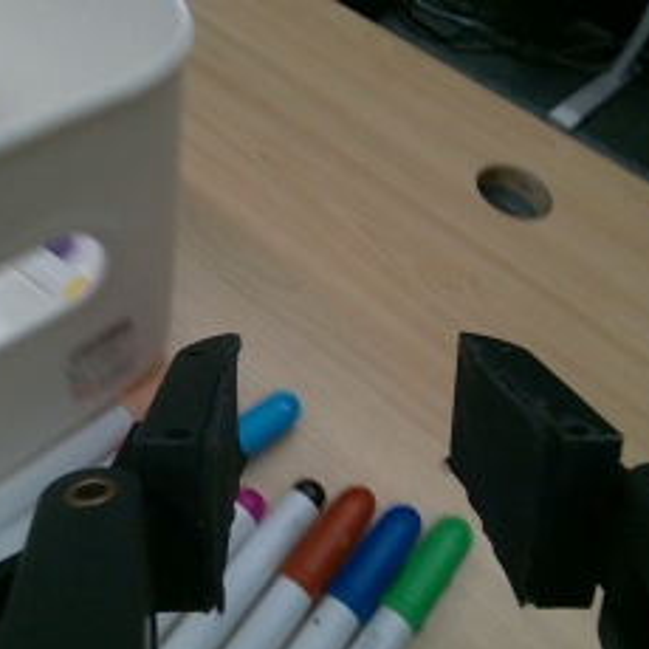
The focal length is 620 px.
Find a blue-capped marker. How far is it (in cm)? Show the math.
Pixel: (348, 605)
Opposite edges: (330, 584), (371, 613)
Size in the image = √((371 - 330)² + (613 - 584)²) = 50 px
Actual size ≈ 1.7 cm
Depth = focal length · actual size / size in the image = 620 · 1.7 / 50 = 21.1 cm
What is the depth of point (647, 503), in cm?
6.2
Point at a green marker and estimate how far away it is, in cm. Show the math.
Pixel: (427, 574)
Opposite edges: (387, 590), (427, 617)
Size in the image = √((427 - 387)² + (617 - 590)²) = 48 px
Actual size ≈ 1.6 cm
Depth = focal length · actual size / size in the image = 620 · 1.6 / 48 = 20.7 cm
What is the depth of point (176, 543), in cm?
7.1
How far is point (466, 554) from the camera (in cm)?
22.9
